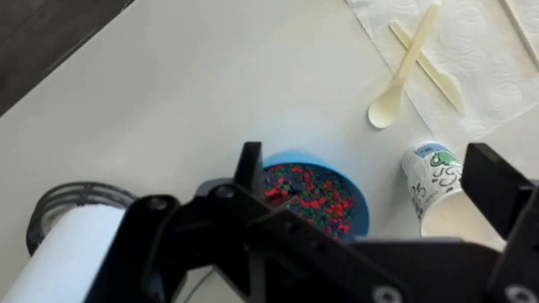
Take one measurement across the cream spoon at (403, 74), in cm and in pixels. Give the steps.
Physical size ≈ 13.1 cm
Edge pixels: (373, 126), (435, 23)
Size in the image = √((435 − 373)² + (126 − 23)²) = 120 px
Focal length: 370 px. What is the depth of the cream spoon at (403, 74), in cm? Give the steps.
Depth = focal length × physical size / size in the image = 370 × 13.1 / 120 = 40.4 cm
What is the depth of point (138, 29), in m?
0.39
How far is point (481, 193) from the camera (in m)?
0.14
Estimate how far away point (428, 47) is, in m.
0.40
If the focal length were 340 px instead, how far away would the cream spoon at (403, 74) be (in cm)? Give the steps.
Depth = focal length × physical size / size in the image = 340 × 13.1 / 120 = 37.1 cm
